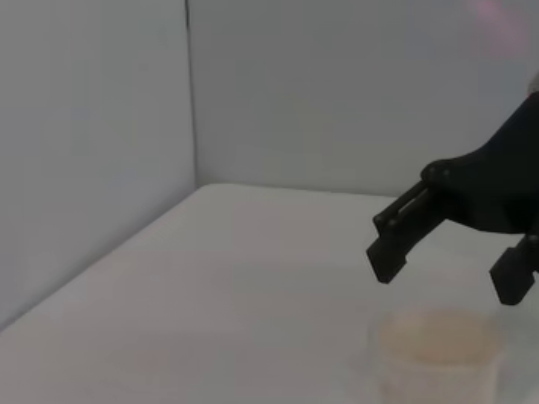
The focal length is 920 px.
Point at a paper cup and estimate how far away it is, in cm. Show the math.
Position in the image: (438, 398)
Edges: (380, 400), (495, 400)
Span in pixels = 495 - 380 = 115 px
Physical span: about 6.1 cm
Depth = focal length * physical span / span in pixels = 920 * 6.1 / 115 = 48.8 cm
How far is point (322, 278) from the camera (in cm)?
80.4
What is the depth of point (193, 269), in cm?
83.1
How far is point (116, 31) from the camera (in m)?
0.87
